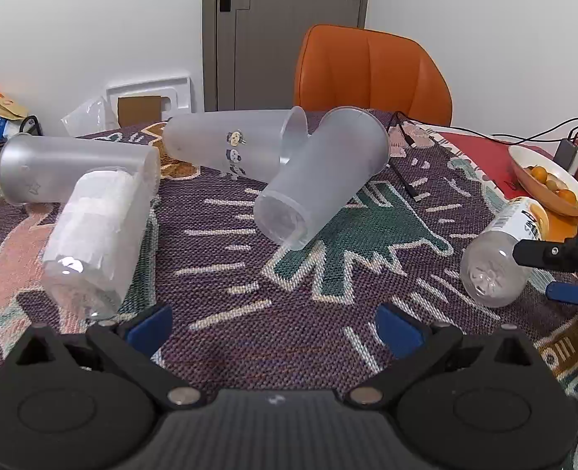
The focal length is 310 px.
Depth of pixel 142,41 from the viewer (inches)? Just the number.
46.3
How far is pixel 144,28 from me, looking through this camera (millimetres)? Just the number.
1134
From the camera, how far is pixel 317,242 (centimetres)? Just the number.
26.0
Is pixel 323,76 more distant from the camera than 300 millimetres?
Yes.
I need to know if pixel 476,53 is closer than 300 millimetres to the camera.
No.
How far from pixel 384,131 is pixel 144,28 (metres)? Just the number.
1.458
